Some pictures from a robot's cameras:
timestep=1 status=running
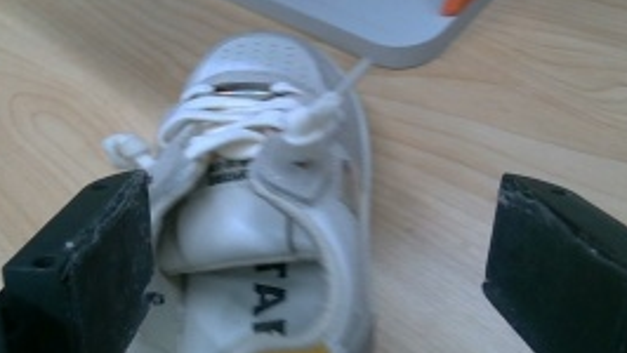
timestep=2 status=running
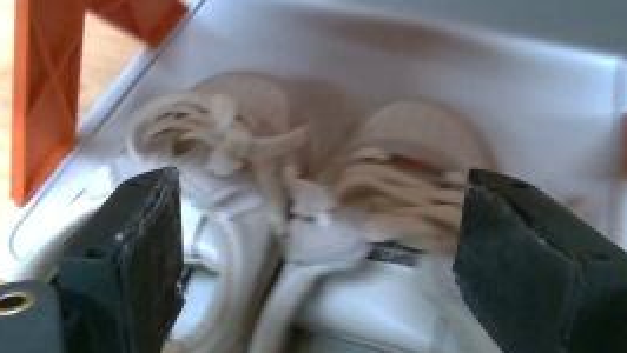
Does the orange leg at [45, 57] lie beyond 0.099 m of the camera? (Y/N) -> Y
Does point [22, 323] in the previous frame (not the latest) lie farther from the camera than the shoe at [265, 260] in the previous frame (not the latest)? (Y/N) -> N
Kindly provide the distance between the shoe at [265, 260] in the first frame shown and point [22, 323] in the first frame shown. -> Roughly 0.070 m in a straight line.
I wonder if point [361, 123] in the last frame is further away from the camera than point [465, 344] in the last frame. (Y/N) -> Y
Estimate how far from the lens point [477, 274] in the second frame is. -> The depth is 0.102 m.
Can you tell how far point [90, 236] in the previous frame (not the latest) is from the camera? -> It's about 0.073 m away.
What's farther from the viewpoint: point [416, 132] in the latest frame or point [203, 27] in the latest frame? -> It would be point [203, 27] in the latest frame.
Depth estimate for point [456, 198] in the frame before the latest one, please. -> I'd say 0.187 m.
